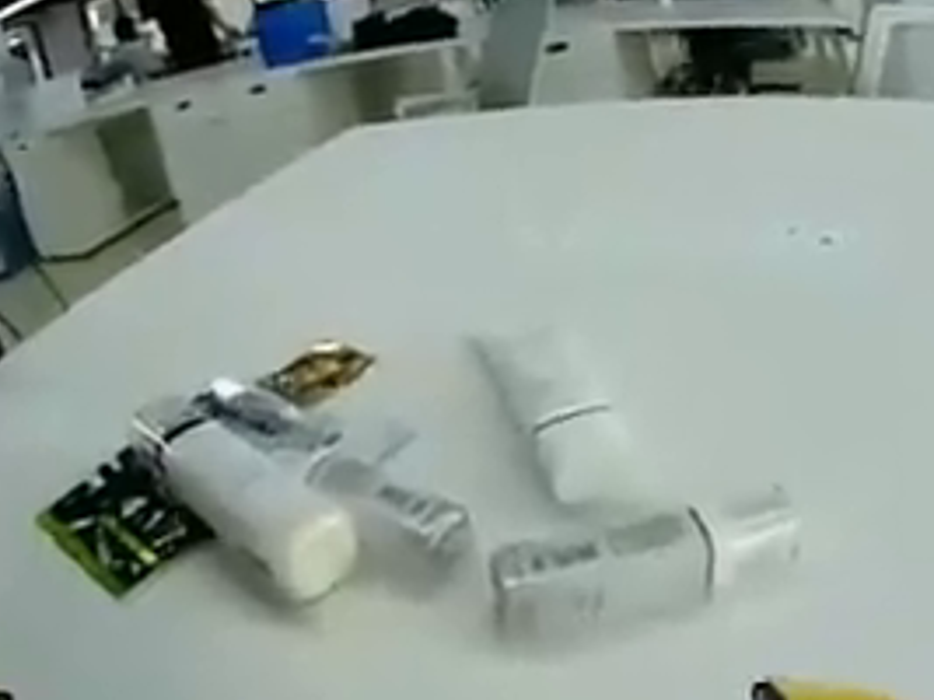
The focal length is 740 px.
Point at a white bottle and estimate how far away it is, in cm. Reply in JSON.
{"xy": [264, 509], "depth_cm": 31.3}
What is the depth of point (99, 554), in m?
0.37
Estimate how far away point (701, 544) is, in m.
0.25
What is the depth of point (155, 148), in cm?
371.3
